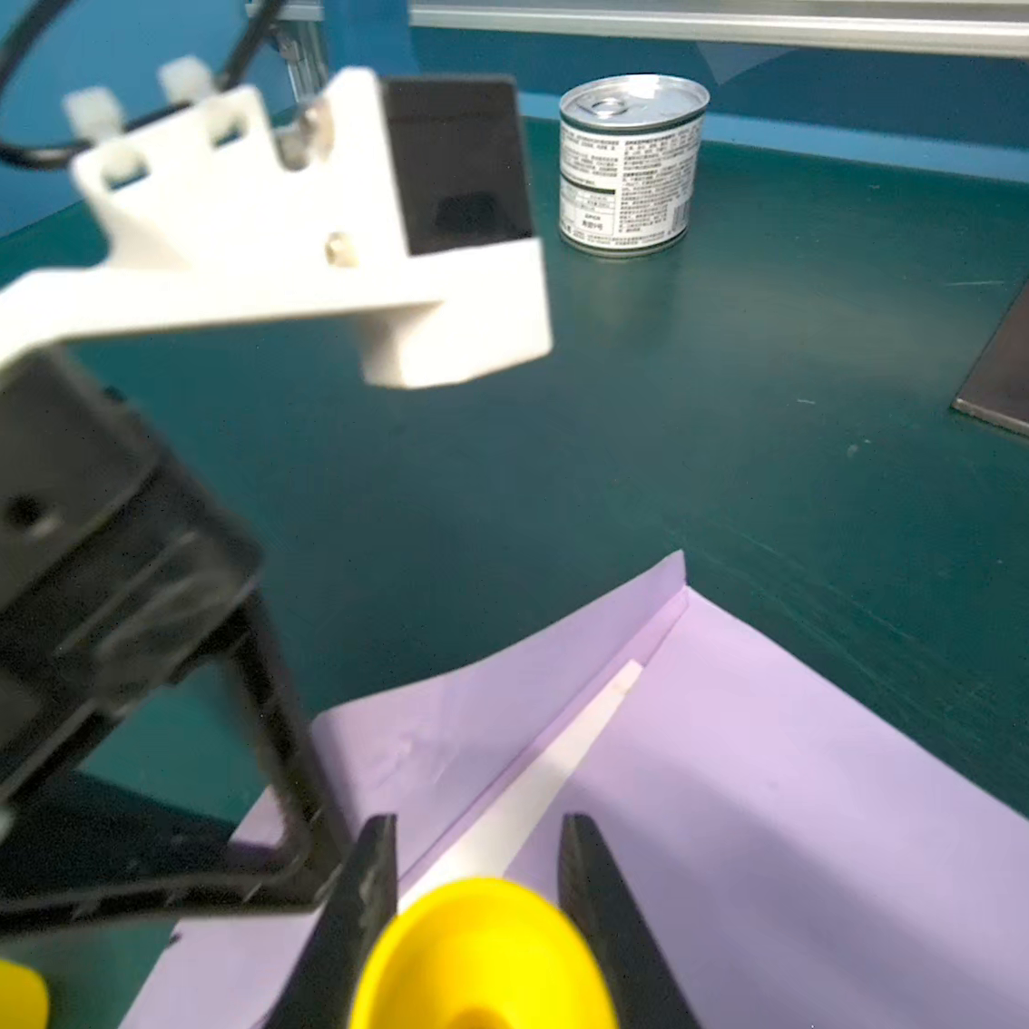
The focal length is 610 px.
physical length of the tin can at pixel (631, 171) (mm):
103
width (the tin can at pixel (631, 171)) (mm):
73
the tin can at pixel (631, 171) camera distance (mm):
322
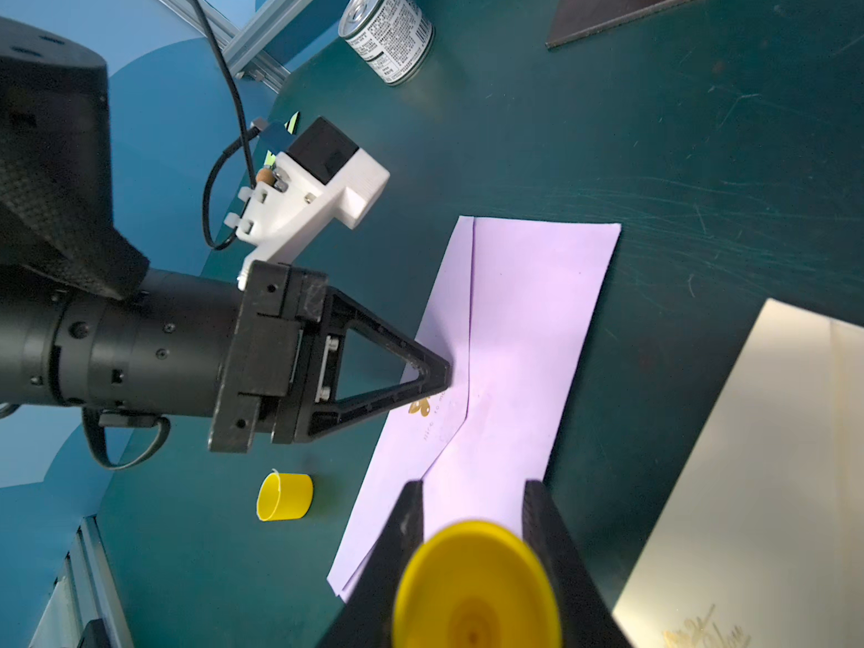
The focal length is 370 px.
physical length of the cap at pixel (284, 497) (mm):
38
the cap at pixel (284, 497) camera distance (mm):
244
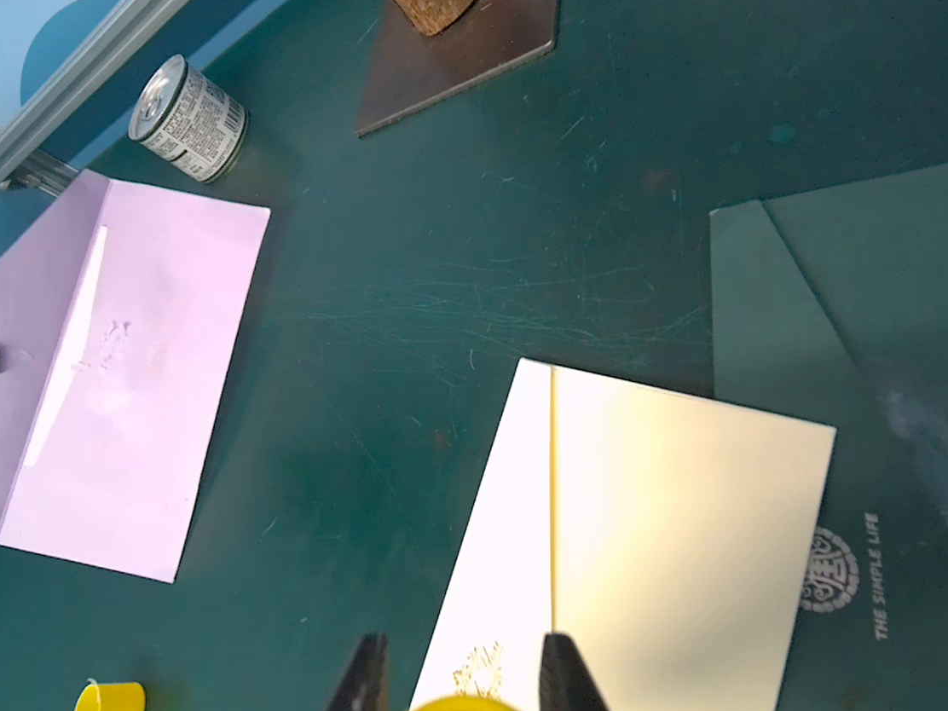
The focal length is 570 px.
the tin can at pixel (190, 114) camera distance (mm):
460
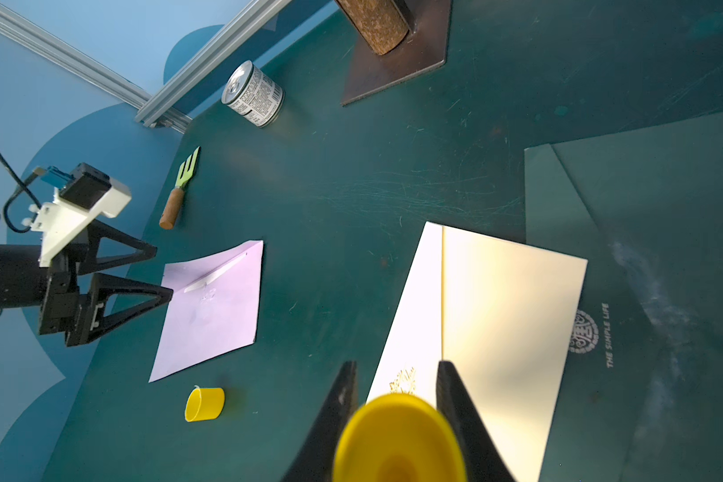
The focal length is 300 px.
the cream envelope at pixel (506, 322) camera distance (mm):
186
